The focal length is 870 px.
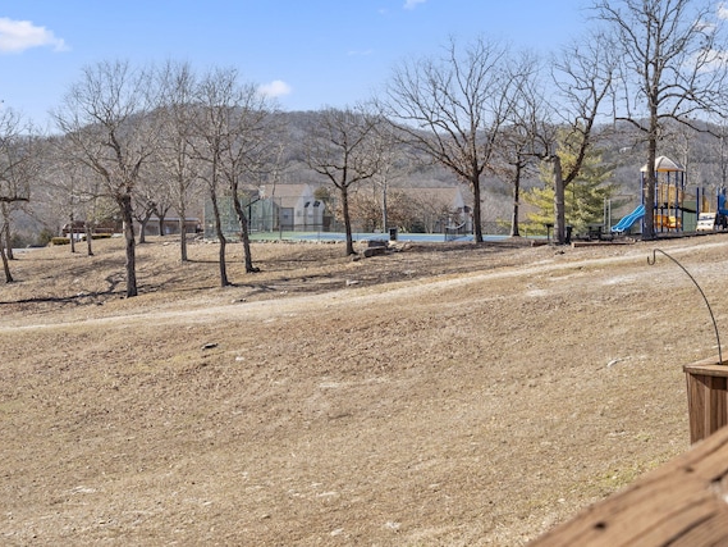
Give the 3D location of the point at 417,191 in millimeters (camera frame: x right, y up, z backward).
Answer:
(4923, 7505, -79461)

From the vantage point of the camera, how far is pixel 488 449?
9.75 metres

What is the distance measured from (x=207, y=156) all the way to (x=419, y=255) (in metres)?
9.23

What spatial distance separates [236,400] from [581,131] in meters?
23.3

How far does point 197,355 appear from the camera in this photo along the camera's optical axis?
17.8 metres

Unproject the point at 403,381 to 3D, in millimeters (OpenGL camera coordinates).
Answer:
(653, -1771, -14285)

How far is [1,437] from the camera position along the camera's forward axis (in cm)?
1396

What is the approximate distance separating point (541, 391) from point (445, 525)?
5.17 meters

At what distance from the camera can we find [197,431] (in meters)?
13.2

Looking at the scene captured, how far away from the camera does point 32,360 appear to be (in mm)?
19604

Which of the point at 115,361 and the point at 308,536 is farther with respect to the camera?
the point at 115,361

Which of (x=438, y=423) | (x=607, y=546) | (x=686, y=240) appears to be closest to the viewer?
(x=607, y=546)

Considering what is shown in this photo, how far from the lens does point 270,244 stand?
45.1 m

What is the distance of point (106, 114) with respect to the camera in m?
32.7

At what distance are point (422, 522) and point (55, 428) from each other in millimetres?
8736

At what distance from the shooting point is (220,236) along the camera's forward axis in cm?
3301

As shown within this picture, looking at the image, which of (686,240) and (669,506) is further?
(686,240)

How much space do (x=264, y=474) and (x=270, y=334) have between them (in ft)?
27.5

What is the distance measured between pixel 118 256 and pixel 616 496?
1884 inches

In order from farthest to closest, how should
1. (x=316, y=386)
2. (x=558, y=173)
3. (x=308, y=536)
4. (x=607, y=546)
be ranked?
(x=558, y=173), (x=316, y=386), (x=308, y=536), (x=607, y=546)

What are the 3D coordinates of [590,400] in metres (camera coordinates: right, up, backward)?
(2.87, -1.61, -11.04)

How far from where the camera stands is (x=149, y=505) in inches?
380

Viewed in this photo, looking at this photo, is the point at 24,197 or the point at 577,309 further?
the point at 24,197
